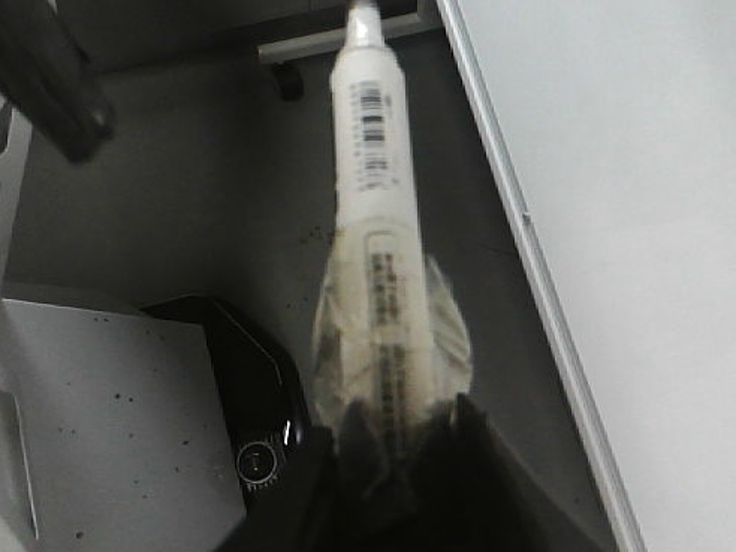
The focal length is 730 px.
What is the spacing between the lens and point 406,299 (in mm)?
124

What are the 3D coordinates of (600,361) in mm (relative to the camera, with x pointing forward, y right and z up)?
(424, 135, -49)

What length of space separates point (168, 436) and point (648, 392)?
1.699 ft

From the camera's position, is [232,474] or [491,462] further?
[232,474]

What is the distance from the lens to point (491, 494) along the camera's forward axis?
0.089m

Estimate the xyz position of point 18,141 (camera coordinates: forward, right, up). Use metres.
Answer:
(0.506, -0.234, 0.090)

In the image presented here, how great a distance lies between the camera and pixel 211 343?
3.284 ft

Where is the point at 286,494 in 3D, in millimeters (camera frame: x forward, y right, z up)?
(92, -10, -27)

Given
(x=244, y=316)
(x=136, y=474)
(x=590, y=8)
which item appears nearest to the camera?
(x=590, y=8)

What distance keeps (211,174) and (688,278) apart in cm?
95.2

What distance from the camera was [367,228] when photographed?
12.9 centimetres

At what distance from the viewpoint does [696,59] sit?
36.8cm

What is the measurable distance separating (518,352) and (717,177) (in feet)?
2.494

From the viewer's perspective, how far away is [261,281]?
3.812ft

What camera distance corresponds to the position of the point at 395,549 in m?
0.090

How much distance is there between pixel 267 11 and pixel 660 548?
3.354ft

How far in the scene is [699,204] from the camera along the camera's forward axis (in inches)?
14.51

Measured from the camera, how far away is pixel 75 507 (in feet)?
1.942

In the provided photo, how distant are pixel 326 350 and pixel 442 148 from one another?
110.4 centimetres

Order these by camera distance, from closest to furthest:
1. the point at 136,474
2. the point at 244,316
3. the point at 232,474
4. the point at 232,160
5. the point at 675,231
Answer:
the point at 675,231 → the point at 136,474 → the point at 232,474 → the point at 244,316 → the point at 232,160

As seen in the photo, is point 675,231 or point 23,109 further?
point 675,231

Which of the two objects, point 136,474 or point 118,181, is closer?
point 136,474

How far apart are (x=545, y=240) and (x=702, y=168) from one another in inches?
4.37
